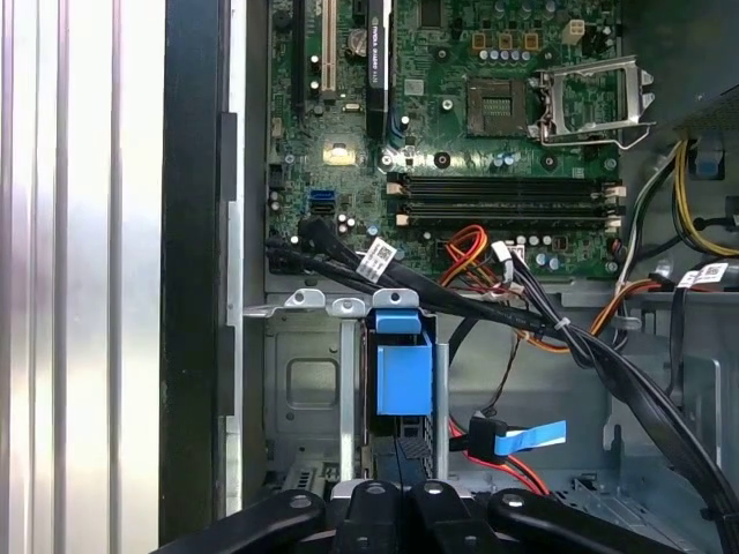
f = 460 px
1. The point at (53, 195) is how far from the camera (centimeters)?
It's roughly 33.0cm from the lens.
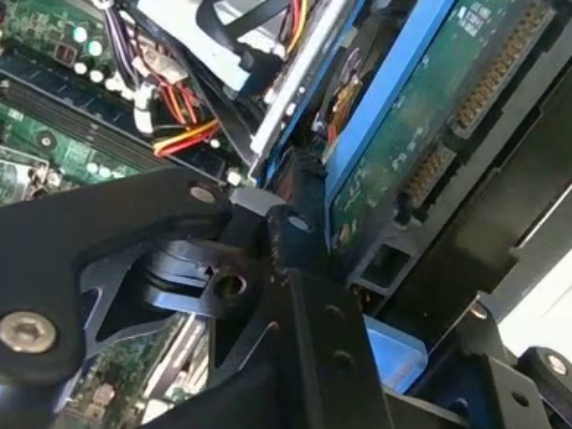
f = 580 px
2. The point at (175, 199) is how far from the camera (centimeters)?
It's roughly 10.5cm from the lens.
